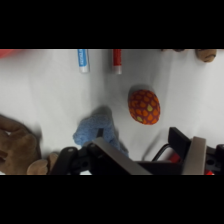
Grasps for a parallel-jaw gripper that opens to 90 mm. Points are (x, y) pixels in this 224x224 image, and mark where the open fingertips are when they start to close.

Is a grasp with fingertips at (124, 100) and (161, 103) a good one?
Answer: Yes

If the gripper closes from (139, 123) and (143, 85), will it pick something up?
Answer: Yes

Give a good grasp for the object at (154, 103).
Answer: [[127, 119], [159, 90]]

